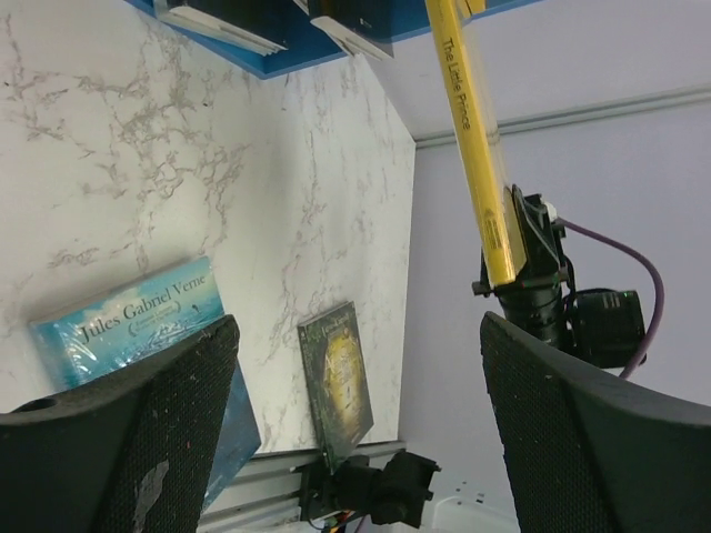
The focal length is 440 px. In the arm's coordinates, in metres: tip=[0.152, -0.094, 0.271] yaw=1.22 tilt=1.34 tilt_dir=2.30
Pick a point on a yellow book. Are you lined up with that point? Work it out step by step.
Yellow book: at (472, 111)
Where the gripper would land if lowered vertically: left of the image
Error right in the image ≈ 0.092 m
Error up in the image ≈ 0.117 m
Image right, in the arm's axes = (cos(yaw), sin(yaw)) = (cos(1.22), sin(1.22)) = (0.344, 0.939)
Image up, in the arm's axes = (-sin(yaw), cos(yaw)) = (-0.939, 0.344)
Move = error right × image right + error up × image up = 0.092 × (0.344, 0.939) + 0.117 × (-0.939, 0.344) = (-0.078, 0.127) m
New position = tip + move = (0.152, -0.094) + (-0.078, 0.127) = (0.074, 0.033) m
Distance to move = √((-0.078)² + 0.127²) = 0.149 m
Lined up (within 0.02 m)? 0.149 ≥ 0.02, so no
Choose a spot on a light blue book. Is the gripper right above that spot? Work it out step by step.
Light blue book: at (84, 343)
Where the gripper would land if lowered vertically: left of the image
Error right in the image ≈ 0.056 m
Error up in the image ≈ -0.009 m
Image right, in the arm's axes = (cos(yaw), sin(yaw)) = (cos(1.22), sin(1.22)) = (0.344, 0.939)
Image up, in the arm's axes = (-sin(yaw), cos(yaw)) = (-0.939, 0.344)
Move = error right × image right + error up × image up = 0.056 × (0.344, 0.939) + (-0.009) × (-0.939, 0.344) = (0.028, 0.049) m
New position = tip + move = (0.152, -0.094) + (0.028, 0.049) = (0.180, -0.045) m
Distance to move = √(0.028² + 0.049²) = 0.056 m
Lined up (within 0.02 m)? 0.056 ≥ 0.02, so no
